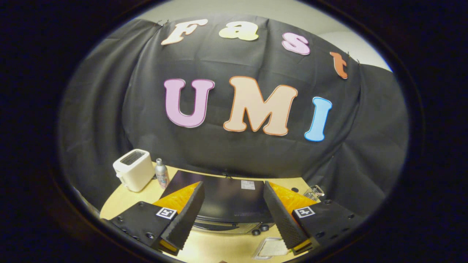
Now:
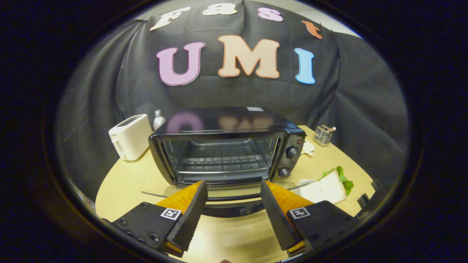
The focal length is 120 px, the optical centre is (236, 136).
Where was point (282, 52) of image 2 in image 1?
[298, 103]
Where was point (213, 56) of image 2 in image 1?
[221, 102]
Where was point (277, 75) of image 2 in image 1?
[285, 132]
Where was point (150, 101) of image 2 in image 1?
[154, 133]
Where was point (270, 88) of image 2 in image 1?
[274, 146]
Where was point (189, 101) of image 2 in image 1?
[191, 145]
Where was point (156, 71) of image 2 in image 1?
[163, 102]
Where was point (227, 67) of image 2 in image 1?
[234, 120]
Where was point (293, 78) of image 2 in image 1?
[301, 135]
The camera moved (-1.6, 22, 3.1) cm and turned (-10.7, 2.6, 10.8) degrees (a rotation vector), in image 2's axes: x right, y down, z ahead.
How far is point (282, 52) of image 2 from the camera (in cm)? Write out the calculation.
Same point in image 1: (298, 103)
Lens distortion: too large to triangulate
Depth ≈ 50.9 cm
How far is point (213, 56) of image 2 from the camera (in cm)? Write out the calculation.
Same point in image 1: (221, 102)
Lens distortion: too large to triangulate
Depth ≈ 49.5 cm
